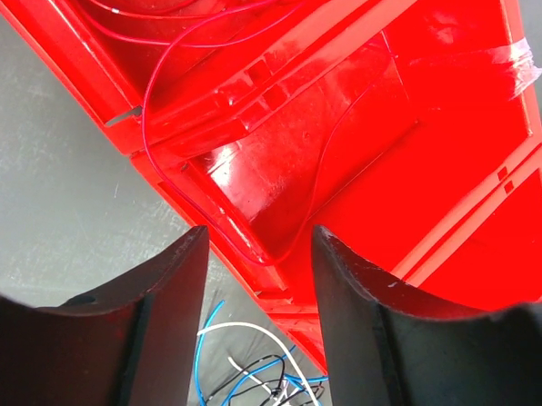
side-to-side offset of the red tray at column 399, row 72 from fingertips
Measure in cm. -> Compared with the fingertips, the red tray sits off to the side by 9.4 centimeters right.
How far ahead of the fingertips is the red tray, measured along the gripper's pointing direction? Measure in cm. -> The remaining forward travel before the fingers are even with the red tray is 13.1 centimeters.
